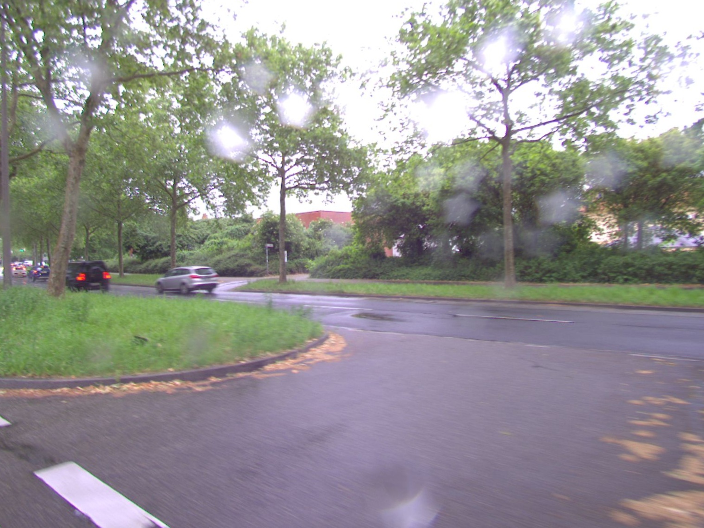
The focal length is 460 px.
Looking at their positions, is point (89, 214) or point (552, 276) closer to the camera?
point (552, 276)

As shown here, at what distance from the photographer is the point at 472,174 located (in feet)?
75.0

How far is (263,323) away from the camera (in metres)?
8.74

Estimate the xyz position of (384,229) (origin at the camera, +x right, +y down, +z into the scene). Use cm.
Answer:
(210, -226, 3119)

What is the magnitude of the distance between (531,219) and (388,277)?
879 centimetres

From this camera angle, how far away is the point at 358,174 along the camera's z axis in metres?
26.0

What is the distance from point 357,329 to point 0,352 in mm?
7524

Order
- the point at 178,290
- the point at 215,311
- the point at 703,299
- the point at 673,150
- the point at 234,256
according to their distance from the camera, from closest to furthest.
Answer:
the point at 215,311 < the point at 703,299 < the point at 673,150 < the point at 178,290 < the point at 234,256

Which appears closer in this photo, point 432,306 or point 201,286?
point 432,306

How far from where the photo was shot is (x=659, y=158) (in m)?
20.8

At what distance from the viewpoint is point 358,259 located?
31.9 m

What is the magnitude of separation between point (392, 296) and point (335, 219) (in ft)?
103

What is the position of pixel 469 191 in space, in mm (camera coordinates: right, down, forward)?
(5797, -3499, 23535)

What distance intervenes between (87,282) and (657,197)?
29036 millimetres

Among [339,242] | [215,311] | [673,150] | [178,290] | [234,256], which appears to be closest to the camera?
[215,311]

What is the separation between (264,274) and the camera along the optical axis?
36402 millimetres

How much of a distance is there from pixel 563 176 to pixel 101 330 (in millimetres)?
21518

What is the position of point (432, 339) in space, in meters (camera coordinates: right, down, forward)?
(1.67, 1.55, 9.93)

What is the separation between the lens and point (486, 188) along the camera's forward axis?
26.2 metres

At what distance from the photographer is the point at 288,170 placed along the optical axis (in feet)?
89.6

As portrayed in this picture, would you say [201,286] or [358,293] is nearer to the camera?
[358,293]

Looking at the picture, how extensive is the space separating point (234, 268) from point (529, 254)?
23.1 m

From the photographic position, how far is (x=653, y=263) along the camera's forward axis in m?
20.0
